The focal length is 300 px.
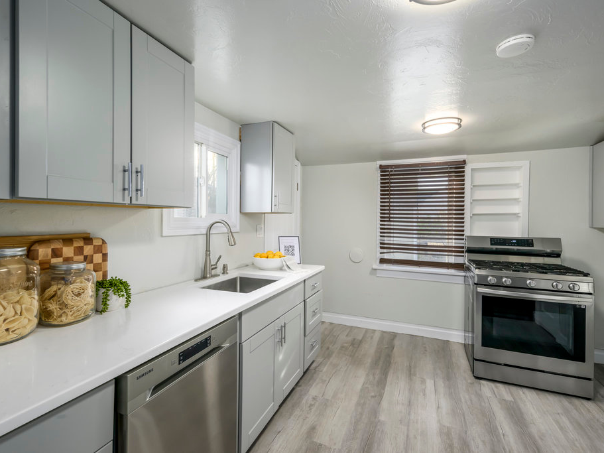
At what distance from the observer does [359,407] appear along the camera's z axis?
7.37ft

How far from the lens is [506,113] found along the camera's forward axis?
2.28 m

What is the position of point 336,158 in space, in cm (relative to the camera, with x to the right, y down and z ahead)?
(42, -84, 375)

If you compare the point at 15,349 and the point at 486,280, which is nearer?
the point at 15,349

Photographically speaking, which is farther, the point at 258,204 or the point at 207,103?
the point at 258,204

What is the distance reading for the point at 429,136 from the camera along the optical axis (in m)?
2.89

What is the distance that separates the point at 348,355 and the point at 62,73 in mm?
3059

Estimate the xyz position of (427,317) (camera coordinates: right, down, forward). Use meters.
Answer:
(1.50, 1.08, 3.67)

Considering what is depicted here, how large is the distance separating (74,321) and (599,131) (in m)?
3.92

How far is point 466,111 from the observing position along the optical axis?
2265 millimetres

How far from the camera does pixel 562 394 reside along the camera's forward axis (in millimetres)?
2505

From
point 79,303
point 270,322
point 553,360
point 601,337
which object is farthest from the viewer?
point 601,337

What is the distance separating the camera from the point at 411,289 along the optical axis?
373cm

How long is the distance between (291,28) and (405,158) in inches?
107

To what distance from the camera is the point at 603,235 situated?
307 centimetres

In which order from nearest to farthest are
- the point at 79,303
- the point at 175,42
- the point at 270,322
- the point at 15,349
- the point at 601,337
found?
the point at 15,349 → the point at 79,303 → the point at 175,42 → the point at 270,322 → the point at 601,337

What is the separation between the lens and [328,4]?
1.17 m

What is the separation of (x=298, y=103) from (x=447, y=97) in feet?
3.24

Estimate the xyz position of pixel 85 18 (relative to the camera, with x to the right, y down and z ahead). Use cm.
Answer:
(-80, -77, 110)

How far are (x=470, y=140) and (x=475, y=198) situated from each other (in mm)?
773

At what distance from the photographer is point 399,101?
6.82 feet

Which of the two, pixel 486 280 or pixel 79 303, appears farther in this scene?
pixel 486 280

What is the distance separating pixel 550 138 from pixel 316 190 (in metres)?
2.49
